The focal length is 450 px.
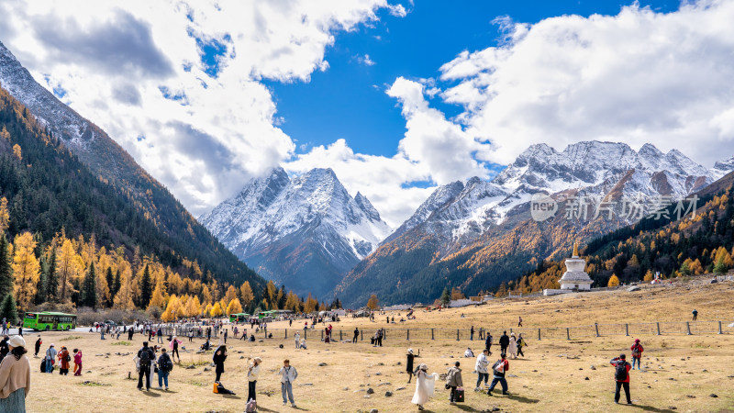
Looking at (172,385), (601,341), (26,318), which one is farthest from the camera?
(26,318)

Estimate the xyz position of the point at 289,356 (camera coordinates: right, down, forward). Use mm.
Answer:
(-6411, 12404, 36906)

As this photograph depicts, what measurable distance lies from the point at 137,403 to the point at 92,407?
2.08m

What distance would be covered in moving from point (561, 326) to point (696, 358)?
102 feet

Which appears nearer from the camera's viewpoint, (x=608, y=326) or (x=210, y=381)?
(x=210, y=381)

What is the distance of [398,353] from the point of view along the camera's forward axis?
39312 mm

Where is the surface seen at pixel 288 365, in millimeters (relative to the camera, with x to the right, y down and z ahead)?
(-3647, 7400, 20750)

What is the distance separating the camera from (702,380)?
2162 centimetres

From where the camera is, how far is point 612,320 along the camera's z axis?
6078 cm

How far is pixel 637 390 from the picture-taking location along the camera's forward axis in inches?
816

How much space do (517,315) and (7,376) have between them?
79432mm

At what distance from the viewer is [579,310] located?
76438 millimetres

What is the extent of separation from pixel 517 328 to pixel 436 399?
42288 millimetres

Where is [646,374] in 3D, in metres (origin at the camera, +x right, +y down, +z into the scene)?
(15.20, 9.16, 24.28)

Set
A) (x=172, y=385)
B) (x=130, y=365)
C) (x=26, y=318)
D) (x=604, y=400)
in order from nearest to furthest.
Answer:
(x=604, y=400) < (x=172, y=385) < (x=130, y=365) < (x=26, y=318)

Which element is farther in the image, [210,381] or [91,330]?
[91,330]

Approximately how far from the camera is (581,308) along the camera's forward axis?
79312mm

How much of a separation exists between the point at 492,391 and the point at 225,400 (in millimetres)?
12455

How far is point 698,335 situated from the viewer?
42.8 meters

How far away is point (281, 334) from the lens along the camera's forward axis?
68250 mm

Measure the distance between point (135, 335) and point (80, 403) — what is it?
60.5 meters

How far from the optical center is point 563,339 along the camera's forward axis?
1820 inches
